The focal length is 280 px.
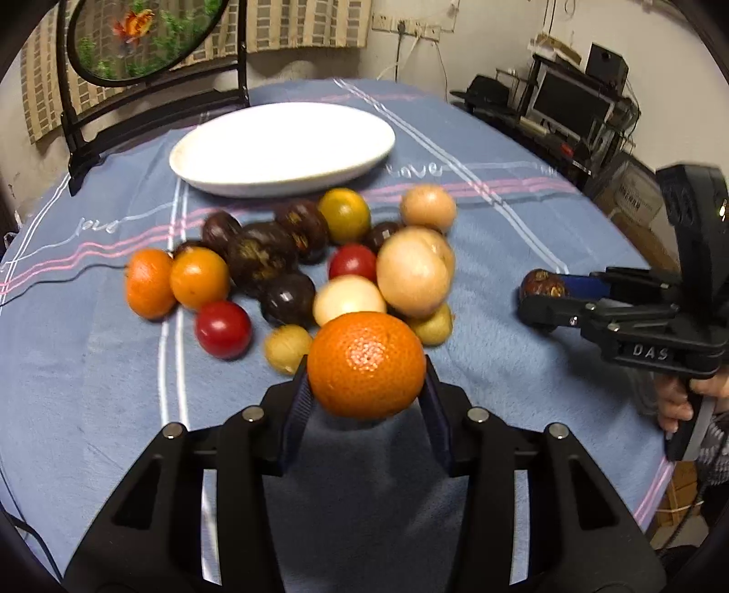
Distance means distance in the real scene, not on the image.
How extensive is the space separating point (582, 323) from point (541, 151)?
43.85 inches

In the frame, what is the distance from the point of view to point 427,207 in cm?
19.4

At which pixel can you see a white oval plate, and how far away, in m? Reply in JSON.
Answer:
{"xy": [291, 184], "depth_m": 0.201}

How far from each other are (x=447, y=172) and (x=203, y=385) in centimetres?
30.4

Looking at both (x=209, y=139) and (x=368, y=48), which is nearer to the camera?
(x=209, y=139)

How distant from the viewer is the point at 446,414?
2.97 inches

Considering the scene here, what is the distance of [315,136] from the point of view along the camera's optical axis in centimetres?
32.1

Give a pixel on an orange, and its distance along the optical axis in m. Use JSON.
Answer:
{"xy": [364, 365], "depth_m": 0.090}

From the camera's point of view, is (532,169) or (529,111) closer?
(532,169)

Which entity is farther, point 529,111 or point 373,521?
point 529,111

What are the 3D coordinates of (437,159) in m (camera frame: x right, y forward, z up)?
(0.088, 0.305, 0.155)

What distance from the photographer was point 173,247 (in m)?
0.19

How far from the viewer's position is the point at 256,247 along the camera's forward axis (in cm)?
14.6

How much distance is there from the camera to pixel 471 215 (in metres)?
0.24

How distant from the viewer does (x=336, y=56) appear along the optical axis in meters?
0.83

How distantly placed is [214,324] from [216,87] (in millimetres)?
1107

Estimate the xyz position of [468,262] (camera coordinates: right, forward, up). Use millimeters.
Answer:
(79, 203, 20)

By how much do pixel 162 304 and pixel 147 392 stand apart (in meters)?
0.05

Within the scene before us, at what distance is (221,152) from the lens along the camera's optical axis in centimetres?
28.2
